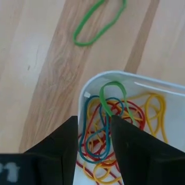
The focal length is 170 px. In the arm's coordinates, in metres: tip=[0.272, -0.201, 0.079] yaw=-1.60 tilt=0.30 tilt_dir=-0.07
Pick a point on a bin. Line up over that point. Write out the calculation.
Bin: at (182, 123)
Spot straight below the gripper: (89, 107)
Offset right in the image: about 0.109 m
Offset up in the image: about -0.019 m
Image right, in the arm's axes = (cos(yaw), sin(yaw)) = (cos(-1.60), sin(-1.60)) = (-0.029, -1.000)
Image up, in the arm's axes = (-sin(yaw), cos(yaw)) = (1.000, -0.029)
Move = offset right * image right + offset up * image up = 0.109 * (-0.029, -1.000) + (-0.019) * (1.000, -0.029) = (-0.022, -0.108) m
Goal = tip + move = (0.272, -0.201) + (-0.022, -0.108) = (0.250, -0.309) m
Distance to move = sqrt((-0.022)^2 + (-0.108)^2) = 0.110 m
Lined up before the move (within 0.02 m)? 0.110 >= 0.02, so no
